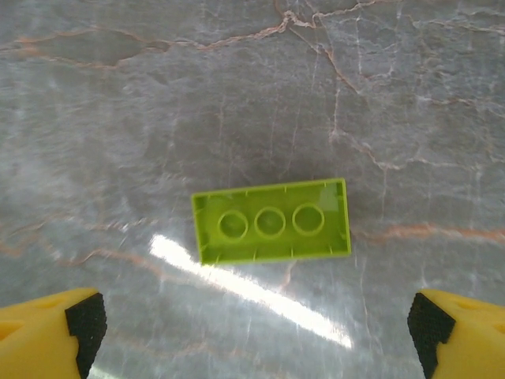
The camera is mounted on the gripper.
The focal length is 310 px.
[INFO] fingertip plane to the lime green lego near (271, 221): 4 cm
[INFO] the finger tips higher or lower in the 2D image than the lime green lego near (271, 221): lower
